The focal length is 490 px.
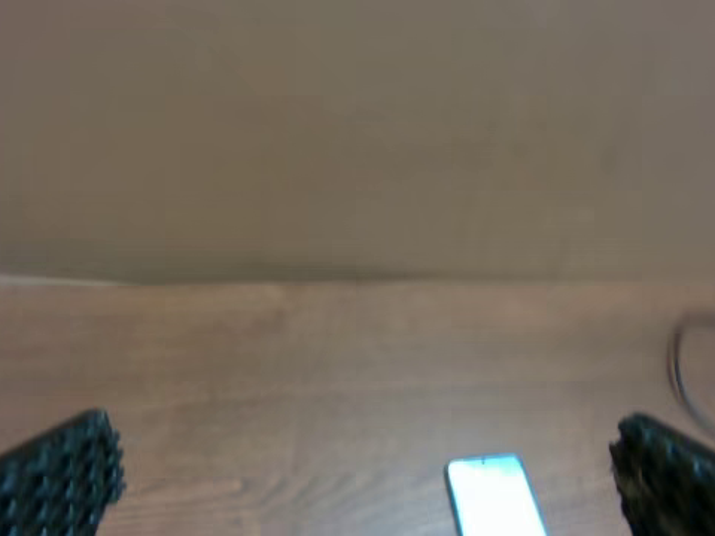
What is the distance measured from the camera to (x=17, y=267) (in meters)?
0.62

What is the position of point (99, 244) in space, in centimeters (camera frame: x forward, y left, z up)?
(59.4, 31.9, 2.8)

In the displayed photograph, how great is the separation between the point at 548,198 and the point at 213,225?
398 millimetres

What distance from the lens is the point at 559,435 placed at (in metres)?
0.50

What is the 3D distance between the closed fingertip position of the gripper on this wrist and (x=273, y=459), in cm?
41.4

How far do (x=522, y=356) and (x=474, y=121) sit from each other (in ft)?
0.91

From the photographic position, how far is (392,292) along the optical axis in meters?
0.63

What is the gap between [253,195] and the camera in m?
0.55

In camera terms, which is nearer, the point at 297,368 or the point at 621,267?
the point at 297,368

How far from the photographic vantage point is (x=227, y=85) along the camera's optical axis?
1.493 feet

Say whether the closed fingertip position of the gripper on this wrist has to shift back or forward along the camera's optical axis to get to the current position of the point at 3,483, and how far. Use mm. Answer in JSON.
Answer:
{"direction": "back", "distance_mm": 27}

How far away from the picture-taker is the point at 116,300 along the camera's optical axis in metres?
0.60

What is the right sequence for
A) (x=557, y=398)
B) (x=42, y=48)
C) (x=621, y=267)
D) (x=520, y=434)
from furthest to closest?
(x=621, y=267) > (x=557, y=398) > (x=520, y=434) > (x=42, y=48)

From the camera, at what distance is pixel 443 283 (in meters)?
0.65

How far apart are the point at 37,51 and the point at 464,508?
56.4cm

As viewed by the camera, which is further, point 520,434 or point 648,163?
point 648,163

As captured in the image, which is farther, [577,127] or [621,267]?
[621,267]

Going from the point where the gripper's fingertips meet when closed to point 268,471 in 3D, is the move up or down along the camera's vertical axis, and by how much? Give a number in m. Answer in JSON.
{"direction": "down", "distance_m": 0.161}

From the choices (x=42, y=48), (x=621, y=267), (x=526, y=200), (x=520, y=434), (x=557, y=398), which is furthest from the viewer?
(x=621, y=267)

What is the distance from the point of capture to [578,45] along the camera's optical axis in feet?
1.45

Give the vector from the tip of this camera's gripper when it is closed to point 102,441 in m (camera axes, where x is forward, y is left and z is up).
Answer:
(-0.008, 0.046, 0.002)

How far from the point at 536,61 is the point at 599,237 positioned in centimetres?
26.9

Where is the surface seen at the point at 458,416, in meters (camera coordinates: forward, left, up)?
(0.512, -0.107, -0.157)

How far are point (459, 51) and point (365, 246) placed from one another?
256 mm

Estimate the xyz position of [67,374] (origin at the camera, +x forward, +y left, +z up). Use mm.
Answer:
(526, 317, -117)

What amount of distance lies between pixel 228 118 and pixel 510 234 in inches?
14.20

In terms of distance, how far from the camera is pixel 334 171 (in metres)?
0.53
